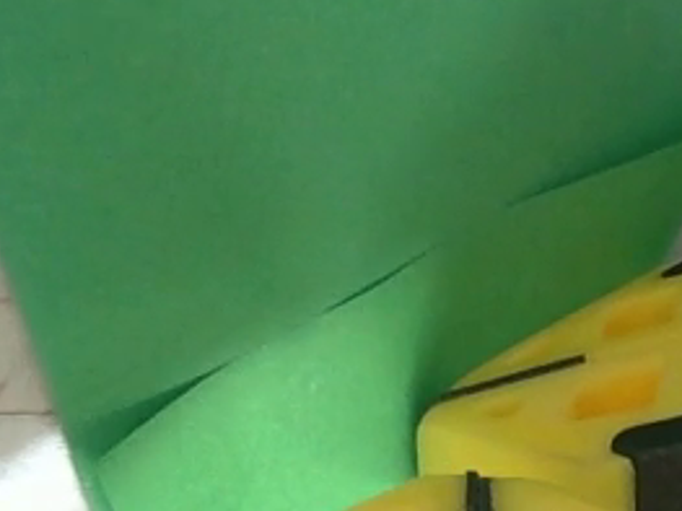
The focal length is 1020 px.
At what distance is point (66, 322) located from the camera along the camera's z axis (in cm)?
10.5

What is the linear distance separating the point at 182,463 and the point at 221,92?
1.63 inches

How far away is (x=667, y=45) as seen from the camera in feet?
0.42

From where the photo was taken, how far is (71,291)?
10.4cm

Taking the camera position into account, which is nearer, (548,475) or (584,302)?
(548,475)

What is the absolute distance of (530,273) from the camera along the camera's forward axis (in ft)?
0.43

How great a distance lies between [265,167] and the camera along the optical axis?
109 mm

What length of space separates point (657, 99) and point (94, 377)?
0.257 ft

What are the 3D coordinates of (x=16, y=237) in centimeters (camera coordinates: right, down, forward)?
(-3.0, -0.2, 9.9)

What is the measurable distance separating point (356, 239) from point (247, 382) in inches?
0.78

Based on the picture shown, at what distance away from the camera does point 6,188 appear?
0.10 m

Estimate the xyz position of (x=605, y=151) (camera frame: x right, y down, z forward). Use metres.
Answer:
(0.035, -0.014, 0.130)

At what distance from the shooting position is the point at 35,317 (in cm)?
10.3

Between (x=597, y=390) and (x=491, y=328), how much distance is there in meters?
0.02

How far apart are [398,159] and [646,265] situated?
0.05 metres

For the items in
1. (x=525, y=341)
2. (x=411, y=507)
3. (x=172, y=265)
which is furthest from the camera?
(x=525, y=341)

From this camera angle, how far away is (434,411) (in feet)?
0.41

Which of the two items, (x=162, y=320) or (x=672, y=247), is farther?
(x=672, y=247)

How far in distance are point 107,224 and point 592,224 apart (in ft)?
0.21

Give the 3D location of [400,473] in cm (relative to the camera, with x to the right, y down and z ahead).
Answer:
(0.8, 2.7, 13.2)

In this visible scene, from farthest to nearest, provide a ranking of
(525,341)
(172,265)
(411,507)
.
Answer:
(525,341) > (172,265) > (411,507)

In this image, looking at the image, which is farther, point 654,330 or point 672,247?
point 672,247

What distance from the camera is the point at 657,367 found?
112mm
